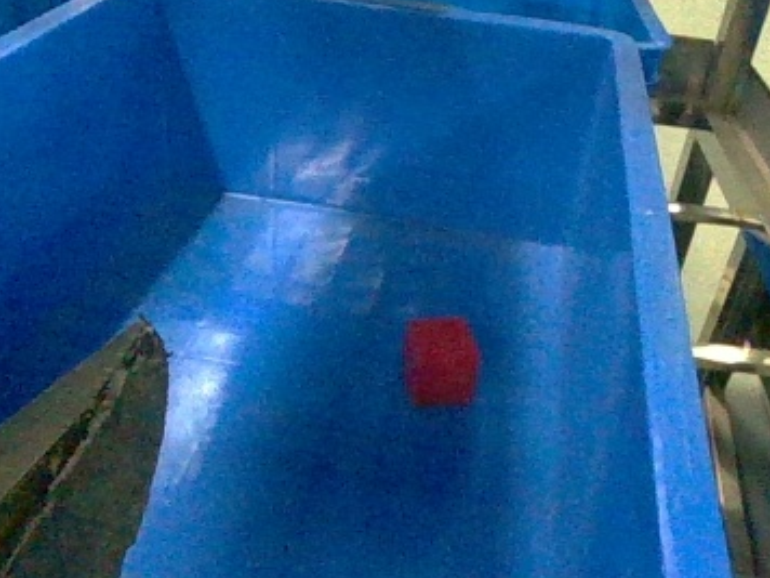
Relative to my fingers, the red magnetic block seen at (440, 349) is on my left.
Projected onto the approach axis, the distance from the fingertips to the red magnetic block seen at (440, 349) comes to 29 cm.
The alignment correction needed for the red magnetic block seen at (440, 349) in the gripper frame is 2 cm left and 27 cm down.
